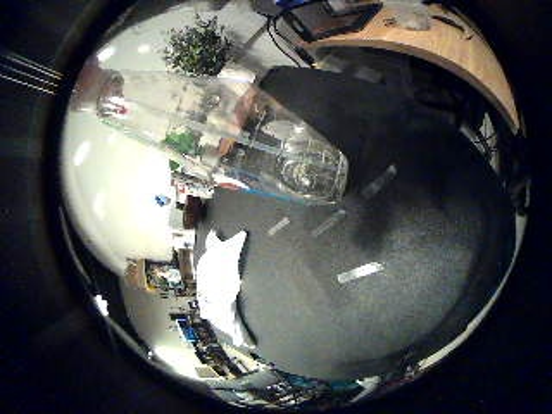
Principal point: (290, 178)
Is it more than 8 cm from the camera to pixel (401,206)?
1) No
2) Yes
2

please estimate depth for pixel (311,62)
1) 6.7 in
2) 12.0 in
2

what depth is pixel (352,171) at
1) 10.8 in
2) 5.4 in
2

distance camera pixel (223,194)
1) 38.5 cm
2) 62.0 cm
1

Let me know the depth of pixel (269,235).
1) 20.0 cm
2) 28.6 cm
1

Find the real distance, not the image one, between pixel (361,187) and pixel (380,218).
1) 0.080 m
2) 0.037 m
2

